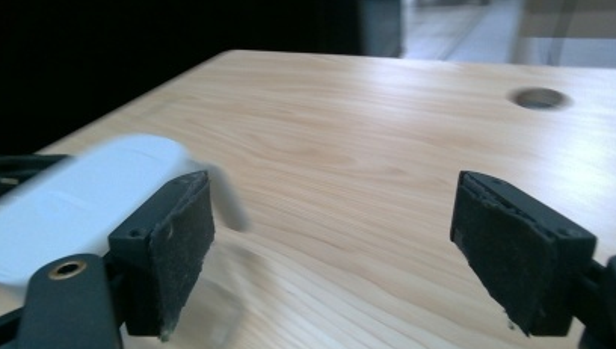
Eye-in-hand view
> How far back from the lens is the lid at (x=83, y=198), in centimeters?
16.8 cm.
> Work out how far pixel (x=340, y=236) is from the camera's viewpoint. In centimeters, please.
24.2 cm.
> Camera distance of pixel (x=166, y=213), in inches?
2.9 in.
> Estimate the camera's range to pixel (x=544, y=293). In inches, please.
2.6 in.
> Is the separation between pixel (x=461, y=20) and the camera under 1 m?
No.
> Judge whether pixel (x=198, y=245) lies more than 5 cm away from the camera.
Yes.
